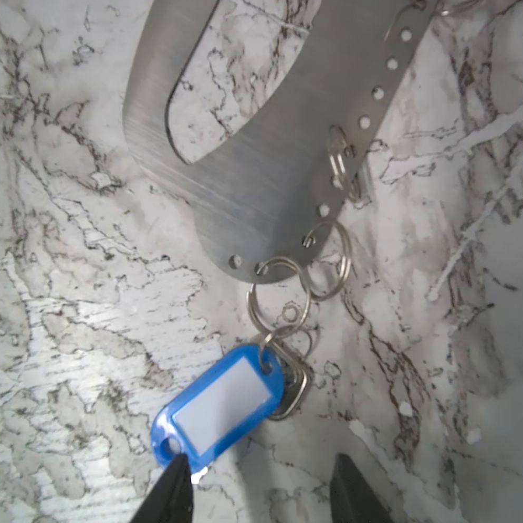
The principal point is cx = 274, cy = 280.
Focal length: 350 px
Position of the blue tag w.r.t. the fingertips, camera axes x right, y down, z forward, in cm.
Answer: -1.3, -1.3, 1.4
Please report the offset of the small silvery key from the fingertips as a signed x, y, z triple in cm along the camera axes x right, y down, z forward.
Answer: 1.2, -1.5, 2.1
